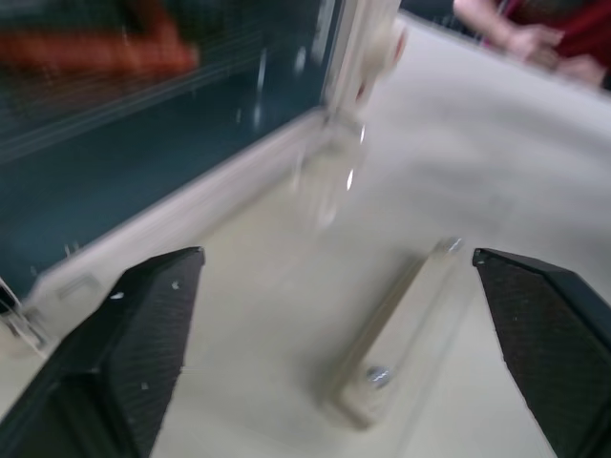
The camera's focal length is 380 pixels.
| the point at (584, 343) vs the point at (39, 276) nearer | the point at (584, 343) |
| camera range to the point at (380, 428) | 17 cm |
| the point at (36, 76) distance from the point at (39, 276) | 11 cm |
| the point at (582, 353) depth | 6 cm |
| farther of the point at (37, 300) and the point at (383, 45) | the point at (383, 45) |
